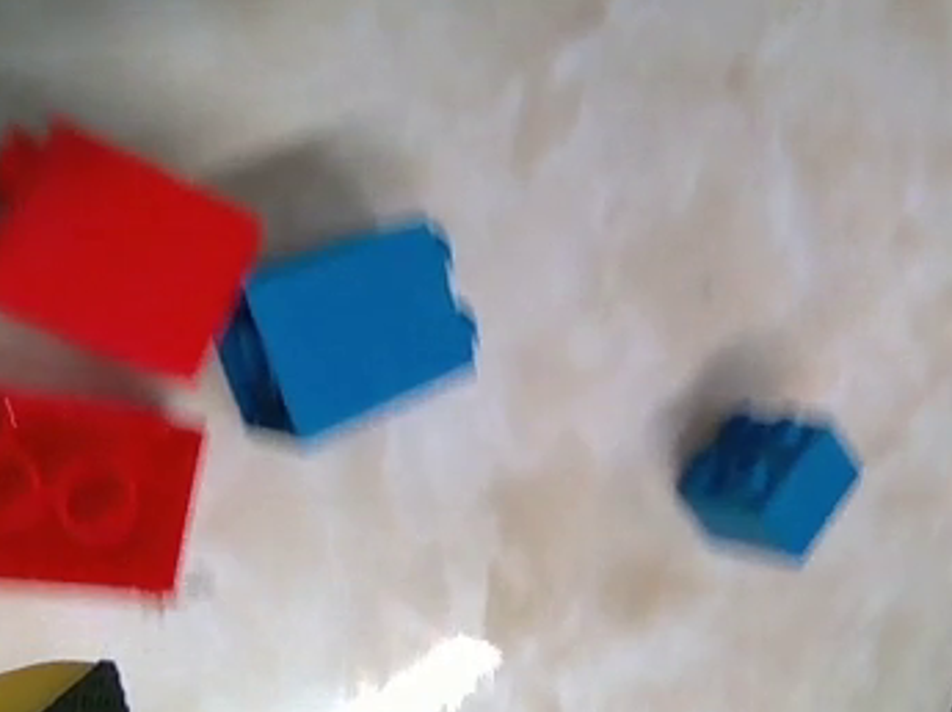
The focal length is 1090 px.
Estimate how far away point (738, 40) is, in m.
0.293
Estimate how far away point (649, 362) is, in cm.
27.5
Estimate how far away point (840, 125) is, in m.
0.314
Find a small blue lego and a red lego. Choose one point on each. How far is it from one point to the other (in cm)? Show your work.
Small blue lego: at (765, 484), depth: about 25.7 cm
Red lego: at (92, 246), depth: about 17.4 cm
Difference in the image plane: about 13.6 cm
Depth difference = 25.7 - 17.4 = 8.3 cm
Total distance = sqrt(difference in the image plane^2 + depth difference^2) = sqrt(13.6^2 + 8.3^2) = 15.9 cm
